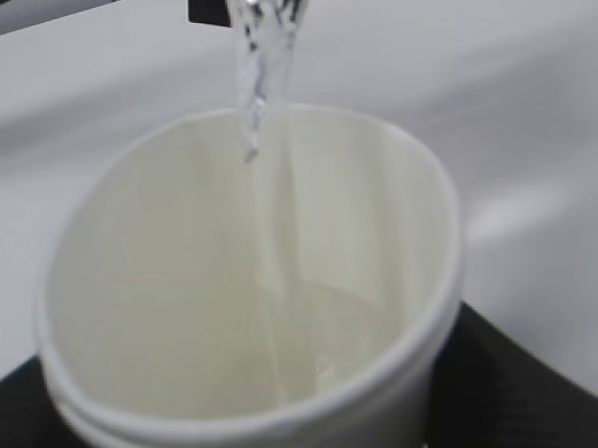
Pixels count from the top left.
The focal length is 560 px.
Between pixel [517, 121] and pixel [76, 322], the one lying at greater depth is pixel [517, 121].
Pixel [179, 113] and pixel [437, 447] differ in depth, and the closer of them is pixel [437, 447].
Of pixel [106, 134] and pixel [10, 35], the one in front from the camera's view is pixel [106, 134].
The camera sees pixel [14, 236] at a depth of 31.1 cm.
